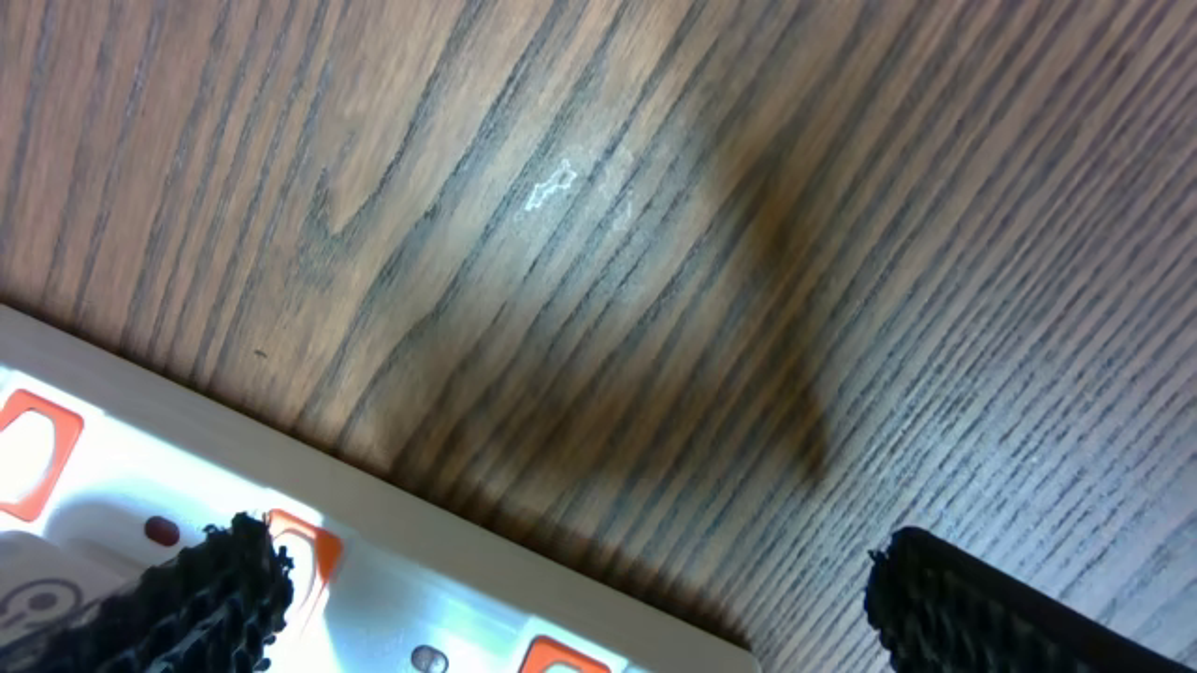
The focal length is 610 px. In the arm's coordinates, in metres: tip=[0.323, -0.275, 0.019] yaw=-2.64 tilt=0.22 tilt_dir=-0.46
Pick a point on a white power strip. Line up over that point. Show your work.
White power strip: pixel (425, 597)
Going straight down, the gripper lands at: (609, 478)
Gap right in the image ≈ -0.031 m
Gap up in the image ≈ -0.015 m
Image right, in the arm's axes = (cos(yaw), sin(yaw)) = (cos(-2.64), sin(-2.64)) = (-0.877, -0.481)
Image up, in the arm's axes = (-sin(yaw), cos(yaw)) = (0.481, -0.877)
Move = gap right · image right + gap up · image up = -0.031 · (-0.877, -0.481) + (-0.015) · (0.481, -0.877) = (0.020, 0.028) m
Target = tip + move = (0.323, -0.275) + (0.020, 0.028) = (0.343, -0.247) m
Distance to move = √(0.020² + 0.028²) = 0.034 m
Lined up already (within 0.02 m)? 0.034 ≥ 0.02, so no
